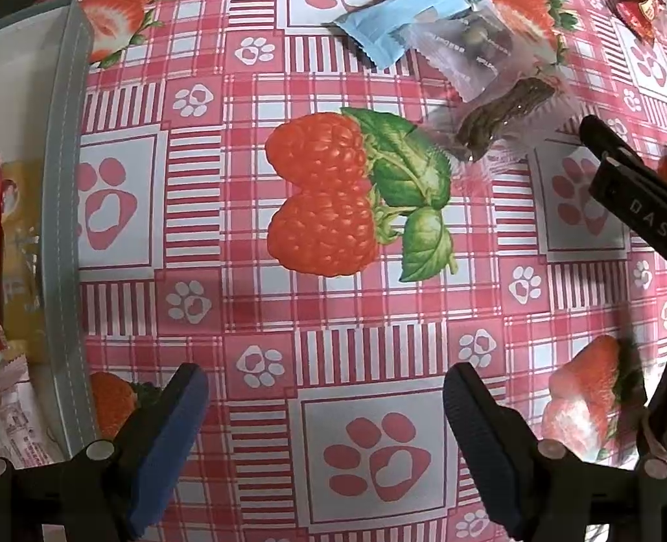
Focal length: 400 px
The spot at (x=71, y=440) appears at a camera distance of 121 millimetres.
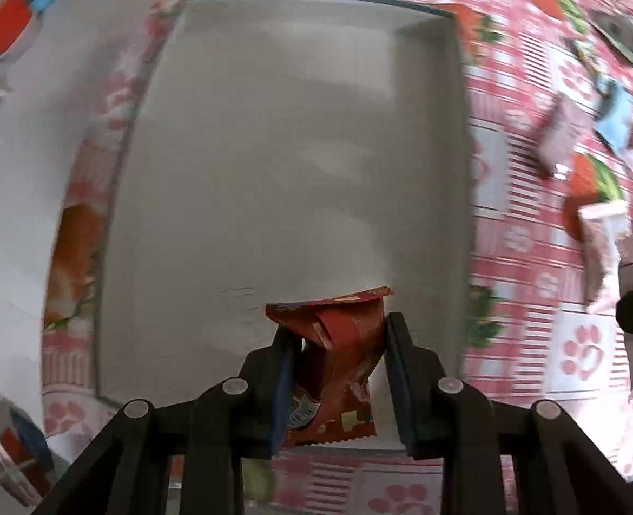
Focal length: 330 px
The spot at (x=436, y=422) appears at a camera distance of 69 millimetres.
